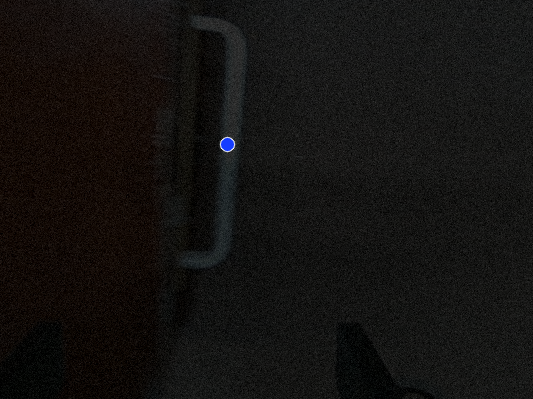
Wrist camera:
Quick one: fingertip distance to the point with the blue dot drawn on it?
Looks like 184mm.
